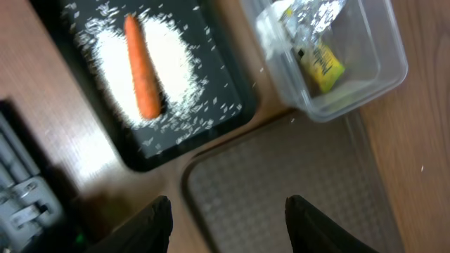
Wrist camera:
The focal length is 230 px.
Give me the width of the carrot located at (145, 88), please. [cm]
roughly 2.6 cm

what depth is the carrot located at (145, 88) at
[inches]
Around 11.5 in.

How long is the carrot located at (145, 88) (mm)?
Around 133 mm, longest side.

